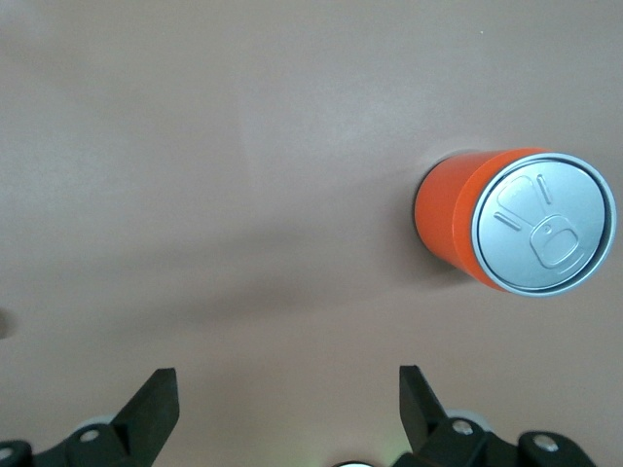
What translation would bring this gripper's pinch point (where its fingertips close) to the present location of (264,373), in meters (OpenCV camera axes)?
(-0.078, 0.186, 0.505)

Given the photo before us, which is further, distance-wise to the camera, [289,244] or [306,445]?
[306,445]

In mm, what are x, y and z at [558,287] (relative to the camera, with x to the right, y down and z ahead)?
(285, 61, 435)

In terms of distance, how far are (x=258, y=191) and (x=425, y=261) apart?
0.994 feet

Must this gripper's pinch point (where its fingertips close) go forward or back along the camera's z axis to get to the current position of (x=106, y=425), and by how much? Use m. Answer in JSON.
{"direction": "back", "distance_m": 0.055}

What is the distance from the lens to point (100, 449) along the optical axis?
0.100 meters

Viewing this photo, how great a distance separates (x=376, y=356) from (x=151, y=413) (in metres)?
0.586

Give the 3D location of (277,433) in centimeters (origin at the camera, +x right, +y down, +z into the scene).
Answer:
(-6.6, 36.6, 69.1)

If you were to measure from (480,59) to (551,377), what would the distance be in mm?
565

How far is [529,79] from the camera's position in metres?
0.585

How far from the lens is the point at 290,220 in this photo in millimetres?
621

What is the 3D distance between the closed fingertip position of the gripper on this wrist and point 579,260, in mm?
415

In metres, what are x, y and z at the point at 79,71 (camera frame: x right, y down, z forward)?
(-0.362, -0.253, 0.576)

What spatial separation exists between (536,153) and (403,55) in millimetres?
272

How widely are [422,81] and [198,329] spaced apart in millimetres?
553

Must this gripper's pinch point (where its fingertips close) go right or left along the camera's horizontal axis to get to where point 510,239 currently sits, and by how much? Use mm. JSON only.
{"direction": "right", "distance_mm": 232}

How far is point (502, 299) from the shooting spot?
2.132 feet

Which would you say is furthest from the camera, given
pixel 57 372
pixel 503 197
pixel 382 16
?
pixel 57 372

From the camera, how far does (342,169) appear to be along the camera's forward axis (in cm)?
60.8

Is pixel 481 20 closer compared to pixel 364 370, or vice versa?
pixel 481 20

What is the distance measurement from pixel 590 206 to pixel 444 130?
24.6 centimetres

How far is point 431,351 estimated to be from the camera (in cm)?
66.5

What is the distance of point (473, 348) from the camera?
2.183ft

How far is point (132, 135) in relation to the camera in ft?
1.948

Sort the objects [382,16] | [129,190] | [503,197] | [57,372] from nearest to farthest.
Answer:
[503,197], [382,16], [129,190], [57,372]

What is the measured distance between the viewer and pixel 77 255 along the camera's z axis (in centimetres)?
62.7

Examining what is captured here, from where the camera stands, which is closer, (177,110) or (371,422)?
(177,110)
